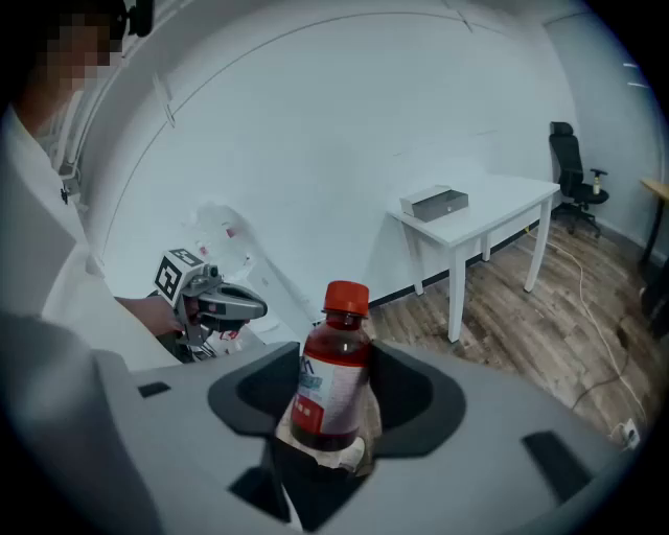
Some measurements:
range offset the surface at 455,225 behind the small bottle at 332,381: 40.1 centimetres.
